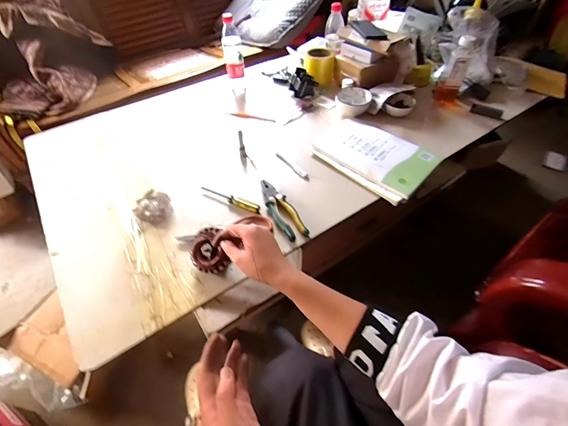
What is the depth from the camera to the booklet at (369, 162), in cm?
83.0
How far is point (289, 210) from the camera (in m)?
0.702
